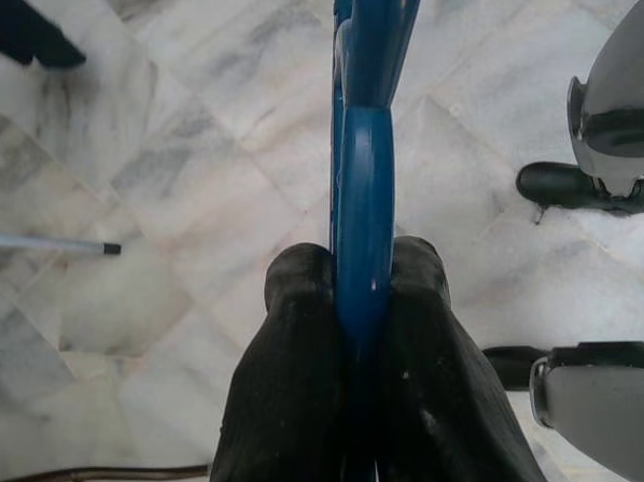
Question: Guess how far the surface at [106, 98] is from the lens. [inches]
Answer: 35.7

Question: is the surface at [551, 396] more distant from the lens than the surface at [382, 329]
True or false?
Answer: True

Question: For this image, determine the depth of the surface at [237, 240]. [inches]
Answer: 31.3

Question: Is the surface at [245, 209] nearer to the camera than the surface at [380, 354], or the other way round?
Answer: surface at [380, 354]

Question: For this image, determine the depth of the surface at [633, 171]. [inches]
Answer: 16.7

